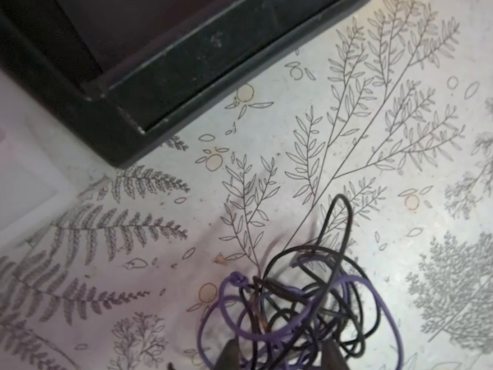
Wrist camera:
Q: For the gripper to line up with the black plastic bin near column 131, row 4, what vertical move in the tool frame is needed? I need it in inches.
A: Up 3.6 inches.
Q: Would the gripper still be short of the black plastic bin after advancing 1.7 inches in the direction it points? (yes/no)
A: Yes.
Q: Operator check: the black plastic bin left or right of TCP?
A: Left.
